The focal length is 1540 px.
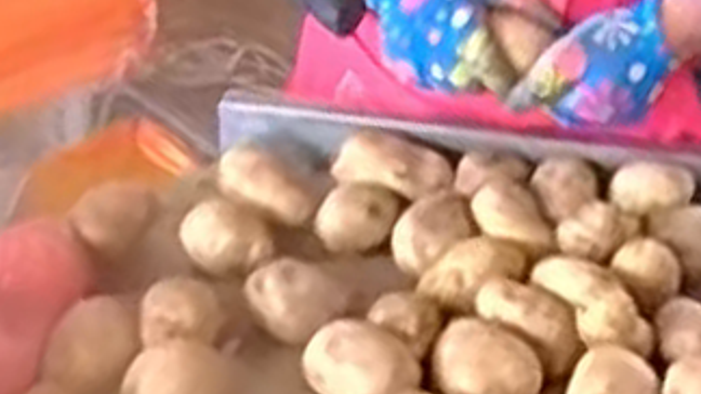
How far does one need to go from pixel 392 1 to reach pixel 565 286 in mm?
243

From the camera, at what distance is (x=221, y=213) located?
111.9 centimetres

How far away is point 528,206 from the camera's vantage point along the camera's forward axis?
114.3cm

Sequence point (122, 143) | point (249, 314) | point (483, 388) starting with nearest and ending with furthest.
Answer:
point (483, 388) → point (249, 314) → point (122, 143)

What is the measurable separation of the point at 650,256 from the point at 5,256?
1.469 ft

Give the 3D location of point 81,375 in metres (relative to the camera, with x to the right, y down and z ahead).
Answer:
(-0.175, 0.116, 1.002)

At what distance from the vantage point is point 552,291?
1054mm

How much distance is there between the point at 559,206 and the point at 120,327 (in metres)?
0.344

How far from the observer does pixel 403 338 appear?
1.004 metres

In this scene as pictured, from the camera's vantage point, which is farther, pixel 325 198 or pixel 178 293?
pixel 325 198

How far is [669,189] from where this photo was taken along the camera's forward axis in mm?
1147

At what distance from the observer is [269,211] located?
1154mm

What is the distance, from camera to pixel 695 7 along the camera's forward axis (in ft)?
3.576

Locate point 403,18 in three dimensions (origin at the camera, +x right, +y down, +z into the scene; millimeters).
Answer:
(38, -129, 1110)

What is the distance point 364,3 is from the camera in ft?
3.848

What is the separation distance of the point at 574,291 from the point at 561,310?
1.9 cm

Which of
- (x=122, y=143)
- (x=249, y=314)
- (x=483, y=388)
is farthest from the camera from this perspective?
(x=122, y=143)

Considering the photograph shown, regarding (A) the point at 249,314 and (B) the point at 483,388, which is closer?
(B) the point at 483,388

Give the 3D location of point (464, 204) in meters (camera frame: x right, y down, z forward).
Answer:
(0.085, 0.006, 1.152)

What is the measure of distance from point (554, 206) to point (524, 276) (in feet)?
0.308

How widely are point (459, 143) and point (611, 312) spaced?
24.1 cm

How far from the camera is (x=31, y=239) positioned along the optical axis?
1.088 m

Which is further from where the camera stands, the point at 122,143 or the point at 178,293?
the point at 122,143
